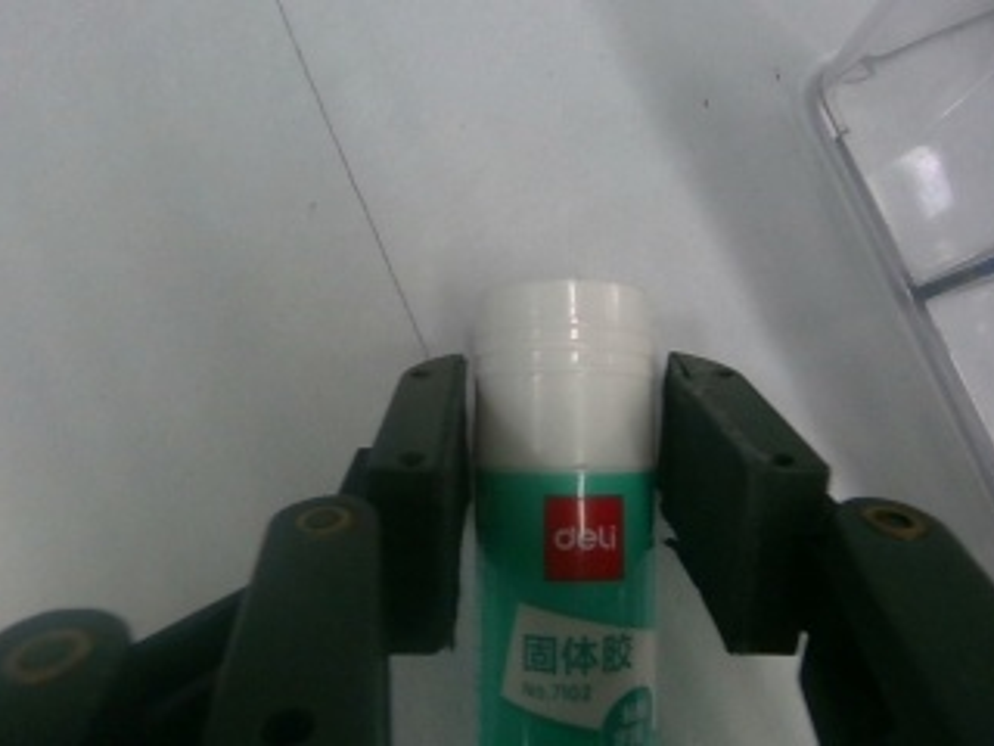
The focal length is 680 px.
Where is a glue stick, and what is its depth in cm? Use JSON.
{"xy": [563, 514], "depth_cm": 7.5}
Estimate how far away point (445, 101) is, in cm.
11.6
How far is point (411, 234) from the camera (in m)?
0.113
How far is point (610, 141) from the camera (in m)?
0.115
